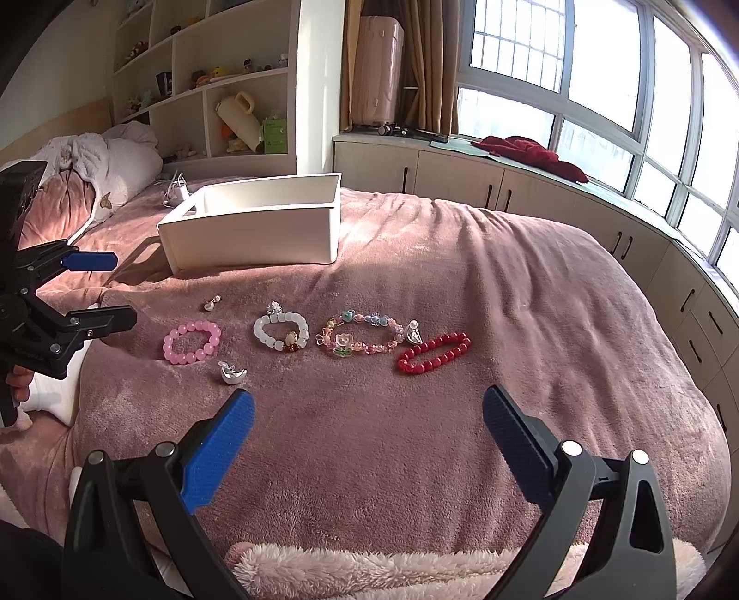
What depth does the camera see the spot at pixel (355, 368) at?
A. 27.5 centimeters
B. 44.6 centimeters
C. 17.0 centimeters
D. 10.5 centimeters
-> A
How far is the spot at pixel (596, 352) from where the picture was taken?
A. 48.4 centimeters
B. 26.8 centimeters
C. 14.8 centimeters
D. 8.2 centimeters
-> B
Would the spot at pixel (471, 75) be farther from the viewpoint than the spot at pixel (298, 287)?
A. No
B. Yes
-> B
